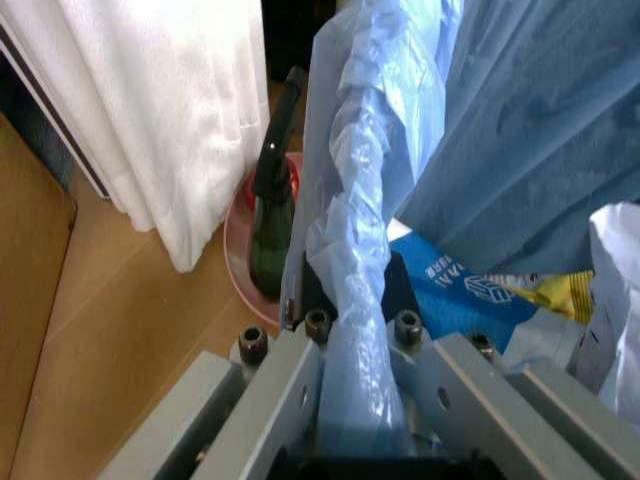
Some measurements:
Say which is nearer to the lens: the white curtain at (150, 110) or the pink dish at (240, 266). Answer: the white curtain
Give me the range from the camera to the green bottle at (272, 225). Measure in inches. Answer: approximately 14.2 inches
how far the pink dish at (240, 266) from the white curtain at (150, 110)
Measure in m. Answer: approximately 0.196 meters
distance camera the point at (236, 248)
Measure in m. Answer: approximately 0.471 meters
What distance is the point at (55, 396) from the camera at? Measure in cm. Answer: approximately 39.4 centimeters
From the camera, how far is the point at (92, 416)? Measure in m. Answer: approximately 0.390 meters
